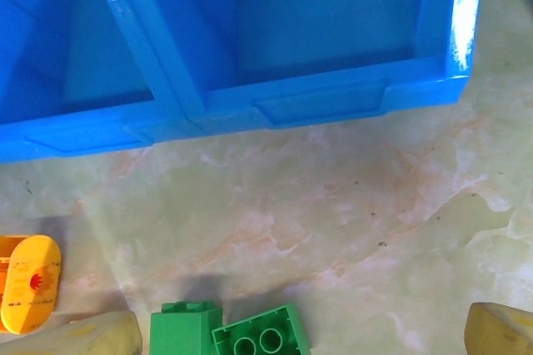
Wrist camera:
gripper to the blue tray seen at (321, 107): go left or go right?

Right.

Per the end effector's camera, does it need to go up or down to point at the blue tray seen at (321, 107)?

Up.

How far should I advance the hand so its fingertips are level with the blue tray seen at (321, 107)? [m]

Approximately 0.140 m.

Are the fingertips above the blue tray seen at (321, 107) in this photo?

No.

